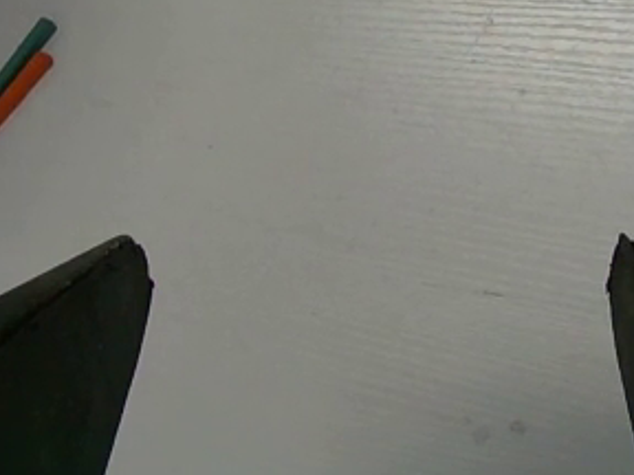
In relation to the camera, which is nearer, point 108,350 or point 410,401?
point 108,350

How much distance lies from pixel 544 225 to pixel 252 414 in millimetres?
151

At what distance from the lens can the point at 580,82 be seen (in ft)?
1.055

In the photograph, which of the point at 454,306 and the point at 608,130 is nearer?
the point at 608,130

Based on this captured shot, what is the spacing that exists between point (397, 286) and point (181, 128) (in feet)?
0.402

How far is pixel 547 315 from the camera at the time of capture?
13.02 inches

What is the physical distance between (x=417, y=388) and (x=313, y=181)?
0.096m

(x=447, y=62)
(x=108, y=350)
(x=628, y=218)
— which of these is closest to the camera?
(x=108, y=350)

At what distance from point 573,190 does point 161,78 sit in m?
0.192

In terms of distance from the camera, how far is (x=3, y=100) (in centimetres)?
43.2

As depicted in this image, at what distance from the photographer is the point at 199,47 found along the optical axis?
388mm

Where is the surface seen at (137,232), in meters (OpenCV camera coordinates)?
(-0.081, -0.003, 0.405)

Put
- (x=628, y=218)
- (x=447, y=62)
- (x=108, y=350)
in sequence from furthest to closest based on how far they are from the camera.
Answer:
(x=447, y=62)
(x=628, y=218)
(x=108, y=350)

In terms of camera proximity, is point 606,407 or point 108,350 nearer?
point 108,350

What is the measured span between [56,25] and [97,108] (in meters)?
0.048

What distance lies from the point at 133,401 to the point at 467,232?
17.4 centimetres

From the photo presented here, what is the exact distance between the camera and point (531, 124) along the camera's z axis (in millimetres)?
330

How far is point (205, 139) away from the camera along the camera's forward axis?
389 mm

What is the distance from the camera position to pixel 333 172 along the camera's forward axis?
1.196 ft

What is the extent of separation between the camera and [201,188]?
39.0cm

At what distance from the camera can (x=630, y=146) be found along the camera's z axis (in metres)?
0.315

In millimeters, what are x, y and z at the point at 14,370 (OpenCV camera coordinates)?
(-35, 15, 105)

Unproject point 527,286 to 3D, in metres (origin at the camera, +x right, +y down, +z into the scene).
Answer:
(0.082, 0.019, 0.333)
